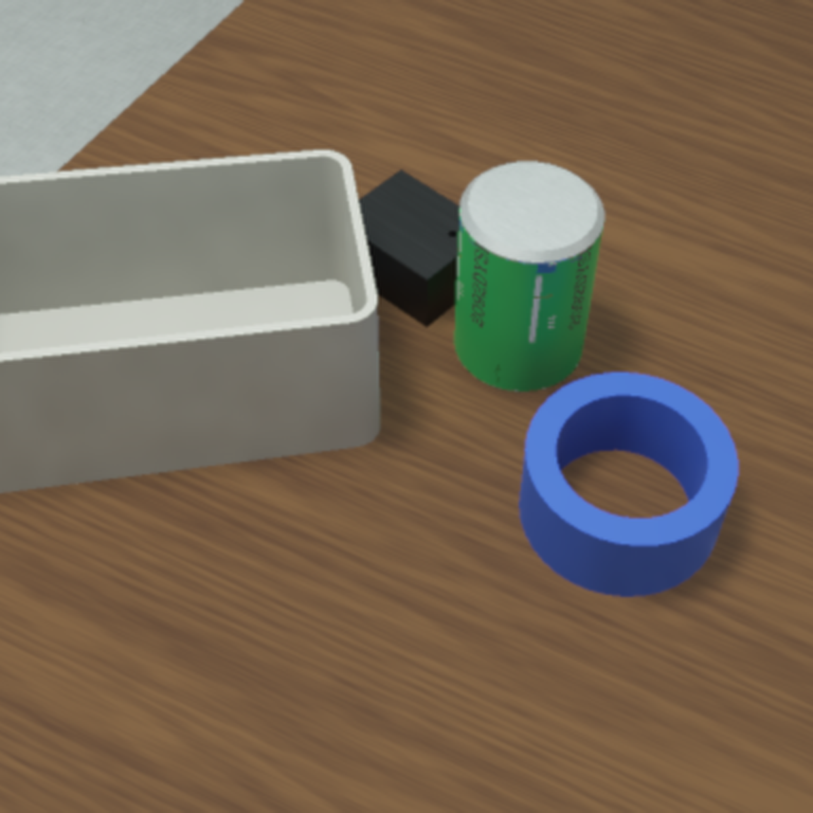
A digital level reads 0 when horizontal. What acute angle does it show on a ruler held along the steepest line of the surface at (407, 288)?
90°
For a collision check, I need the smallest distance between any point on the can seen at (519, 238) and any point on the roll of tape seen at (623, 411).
32 millimeters
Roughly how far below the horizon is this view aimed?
52°
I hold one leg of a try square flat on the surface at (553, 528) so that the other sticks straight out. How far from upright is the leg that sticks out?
89°
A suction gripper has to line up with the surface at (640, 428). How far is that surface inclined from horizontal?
90°
